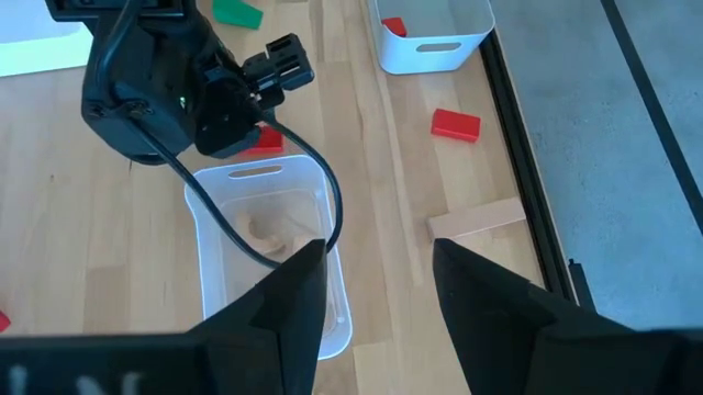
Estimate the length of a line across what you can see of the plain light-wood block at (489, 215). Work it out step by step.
True span ≈ 12.2 cm
Edges: (430, 231), (522, 207)
Span in pixels = sqrt((522 - 430)^2 + (231 - 207)^2) = 95 px
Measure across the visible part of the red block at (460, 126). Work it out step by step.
True span ≈ 6.2 cm
Edges: (433, 120), (479, 130)
Span in pixels = sqrt((479 - 433)^2 + (130 - 120)^2) = 47 px
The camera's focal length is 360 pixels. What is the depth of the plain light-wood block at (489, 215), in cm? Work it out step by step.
Distance = focal length * true span / span in pixels = 360 * 12.2 / 95 = 46.2 cm
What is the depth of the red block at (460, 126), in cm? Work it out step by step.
Distance = focal length * true span / span in pixels = 360 * 6.2 / 47 = 47.5 cm
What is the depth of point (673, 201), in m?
1.374
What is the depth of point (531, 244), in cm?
44.2
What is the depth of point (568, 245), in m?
1.283
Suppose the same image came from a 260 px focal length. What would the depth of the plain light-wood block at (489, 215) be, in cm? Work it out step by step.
Distance = focal length * true span / span in pixels = 260 * 12.2 / 95 = 33.4 cm
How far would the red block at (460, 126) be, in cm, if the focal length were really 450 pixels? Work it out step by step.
Distance = focal length * true span / span in pixels = 450 * 6.2 / 47 = 59.4 cm
